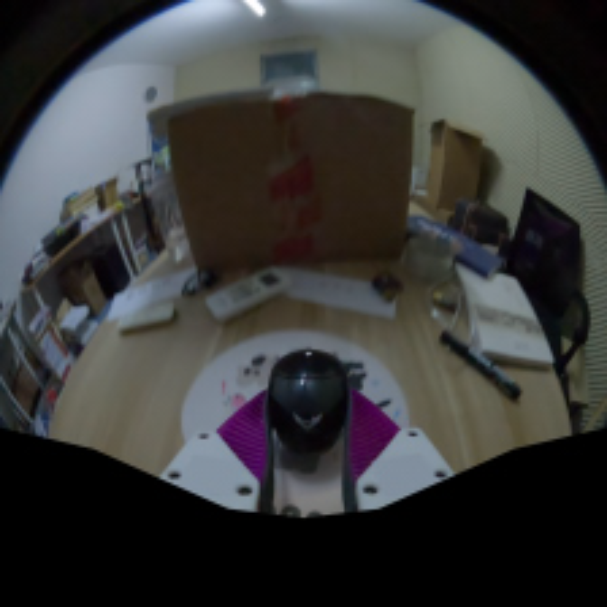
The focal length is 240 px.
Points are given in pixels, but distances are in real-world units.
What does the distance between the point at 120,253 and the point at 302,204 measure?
2.300 metres

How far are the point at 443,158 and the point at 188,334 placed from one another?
211.9cm

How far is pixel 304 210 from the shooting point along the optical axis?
38.5 cm

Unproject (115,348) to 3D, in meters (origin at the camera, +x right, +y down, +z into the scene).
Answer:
(-0.313, 0.075, 0.292)

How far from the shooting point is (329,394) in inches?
5.26

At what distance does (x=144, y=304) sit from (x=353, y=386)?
0.396 meters

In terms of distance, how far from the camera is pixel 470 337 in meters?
0.274

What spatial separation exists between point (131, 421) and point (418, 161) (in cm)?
406.5

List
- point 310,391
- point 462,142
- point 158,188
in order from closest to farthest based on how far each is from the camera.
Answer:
1. point 310,391
2. point 158,188
3. point 462,142

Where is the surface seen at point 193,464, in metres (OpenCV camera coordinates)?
(-0.044, 0.065, 0.070)

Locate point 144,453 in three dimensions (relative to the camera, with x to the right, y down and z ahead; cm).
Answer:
(-17.2, 16.3, 16.8)

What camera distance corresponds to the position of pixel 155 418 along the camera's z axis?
0.207 m

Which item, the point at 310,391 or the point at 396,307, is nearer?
the point at 310,391

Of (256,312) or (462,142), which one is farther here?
(462,142)

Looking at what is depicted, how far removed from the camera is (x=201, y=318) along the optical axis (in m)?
0.344

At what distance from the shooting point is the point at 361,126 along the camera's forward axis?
0.292 meters

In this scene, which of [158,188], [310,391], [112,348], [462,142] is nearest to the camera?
[310,391]

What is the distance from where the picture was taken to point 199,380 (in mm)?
251

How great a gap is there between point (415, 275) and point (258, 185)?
31.8cm

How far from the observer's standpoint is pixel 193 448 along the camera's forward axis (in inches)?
3.17

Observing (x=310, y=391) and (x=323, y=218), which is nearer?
(x=310, y=391)

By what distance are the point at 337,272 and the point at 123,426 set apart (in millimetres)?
421

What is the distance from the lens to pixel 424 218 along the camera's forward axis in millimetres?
622
